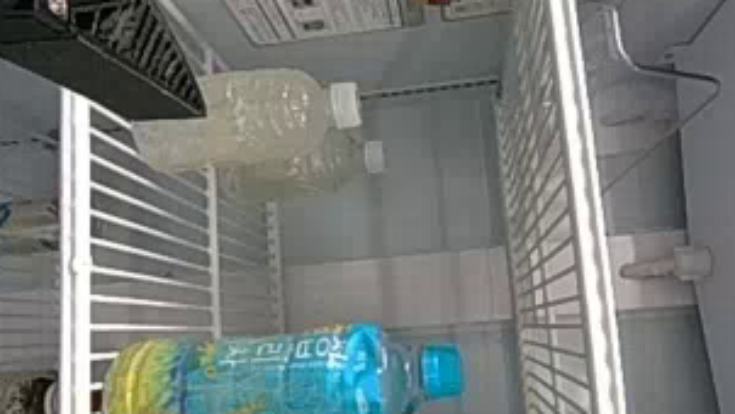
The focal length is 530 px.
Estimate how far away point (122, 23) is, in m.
0.14
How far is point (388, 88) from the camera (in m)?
0.60
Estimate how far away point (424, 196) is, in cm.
63.4
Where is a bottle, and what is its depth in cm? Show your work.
Position in the image: (329, 381)
Opposite edges: (104, 391), (462, 373)
Size in the image = sqrt((462 - 104)^2 + (391 - 373)^2) = 358 px
Physical size: about 20.7 cm
Depth = focal length * physical size / size in the image = 530 * 20.7 / 358 = 30.6 cm
